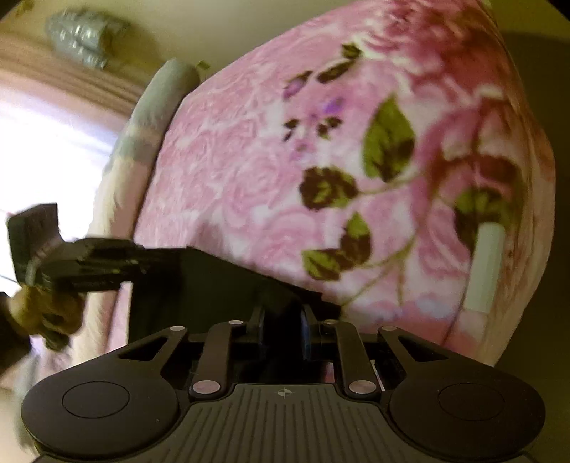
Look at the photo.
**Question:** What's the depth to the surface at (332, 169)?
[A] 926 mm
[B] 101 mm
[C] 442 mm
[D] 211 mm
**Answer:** [D] 211 mm

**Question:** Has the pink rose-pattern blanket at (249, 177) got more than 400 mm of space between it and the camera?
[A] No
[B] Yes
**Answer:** [A] No

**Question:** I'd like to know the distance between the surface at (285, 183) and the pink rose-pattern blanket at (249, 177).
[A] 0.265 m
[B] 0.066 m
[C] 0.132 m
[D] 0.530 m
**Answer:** [B] 0.066 m

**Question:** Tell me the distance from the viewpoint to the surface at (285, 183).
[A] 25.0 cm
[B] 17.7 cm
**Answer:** [A] 25.0 cm

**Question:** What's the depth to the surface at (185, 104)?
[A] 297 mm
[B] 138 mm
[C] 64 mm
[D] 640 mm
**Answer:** [D] 640 mm

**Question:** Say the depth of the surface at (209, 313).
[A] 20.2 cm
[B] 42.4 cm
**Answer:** [A] 20.2 cm

